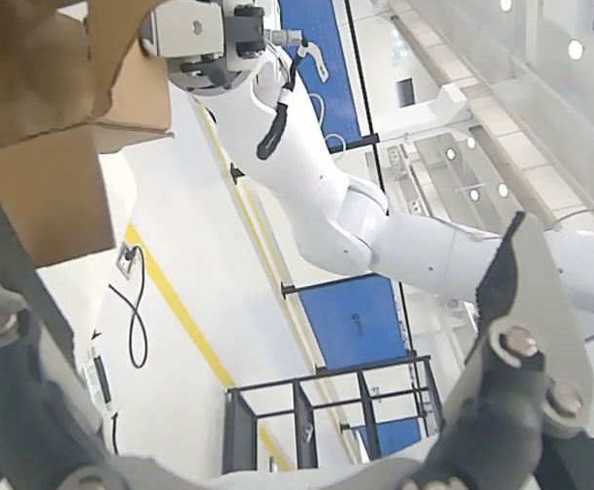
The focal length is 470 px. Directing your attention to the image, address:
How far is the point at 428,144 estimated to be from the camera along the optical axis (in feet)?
20.928

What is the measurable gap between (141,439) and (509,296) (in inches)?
72.19

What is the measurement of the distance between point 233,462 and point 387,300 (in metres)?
2.511

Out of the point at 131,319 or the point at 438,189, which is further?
the point at 438,189

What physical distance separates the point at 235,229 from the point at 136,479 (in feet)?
11.143

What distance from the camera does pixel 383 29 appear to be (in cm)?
611.3

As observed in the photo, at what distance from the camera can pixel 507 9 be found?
5487 millimetres

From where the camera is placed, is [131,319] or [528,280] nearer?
[528,280]

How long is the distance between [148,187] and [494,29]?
5.548 meters

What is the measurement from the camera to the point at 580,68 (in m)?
4.821

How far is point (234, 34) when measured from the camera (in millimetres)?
199

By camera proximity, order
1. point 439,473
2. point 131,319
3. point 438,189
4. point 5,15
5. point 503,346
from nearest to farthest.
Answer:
point 439,473, point 503,346, point 5,15, point 131,319, point 438,189

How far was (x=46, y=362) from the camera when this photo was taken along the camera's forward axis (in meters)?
0.075

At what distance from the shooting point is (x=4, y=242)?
0.308 ft

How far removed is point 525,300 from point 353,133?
3.397 metres

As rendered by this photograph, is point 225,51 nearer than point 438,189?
Yes

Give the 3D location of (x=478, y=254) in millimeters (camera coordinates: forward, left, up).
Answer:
(545, -207, -10)

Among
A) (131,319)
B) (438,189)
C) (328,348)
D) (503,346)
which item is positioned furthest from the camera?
(438,189)

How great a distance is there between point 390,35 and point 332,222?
6.407 meters

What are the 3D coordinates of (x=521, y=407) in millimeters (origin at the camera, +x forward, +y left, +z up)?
(74, -34, -24)

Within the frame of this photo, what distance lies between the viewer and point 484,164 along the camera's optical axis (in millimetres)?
6137

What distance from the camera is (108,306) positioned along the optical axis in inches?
64.56

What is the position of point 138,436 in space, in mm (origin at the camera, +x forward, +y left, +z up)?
(1669, 561, -673)
